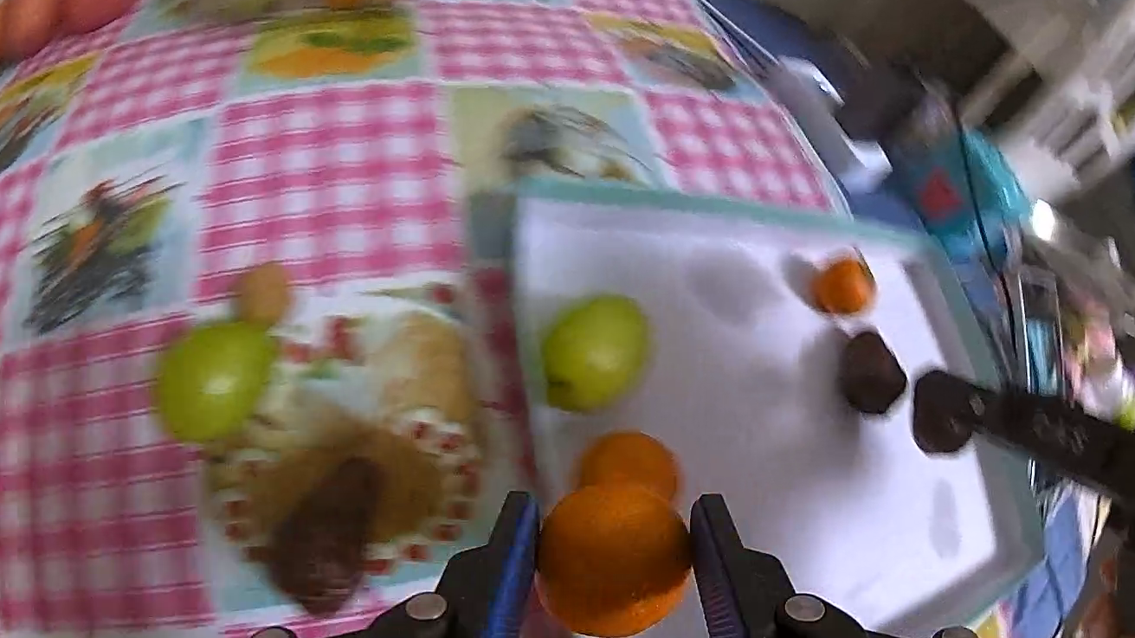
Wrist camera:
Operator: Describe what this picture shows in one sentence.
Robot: A gripper holds an orange fruit over the edge of a shallow tray containing more produce, on a table with a patterned cloth and other fruit lying on it.
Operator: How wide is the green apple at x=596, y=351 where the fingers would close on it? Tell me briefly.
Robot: I'd say 3.9 cm.
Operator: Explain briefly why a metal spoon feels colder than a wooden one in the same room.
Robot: Metal conducts heat away from your hand faster than wood does.
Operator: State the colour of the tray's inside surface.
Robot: The inside of the tray is white.
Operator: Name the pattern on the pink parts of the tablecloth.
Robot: Gingham checks.
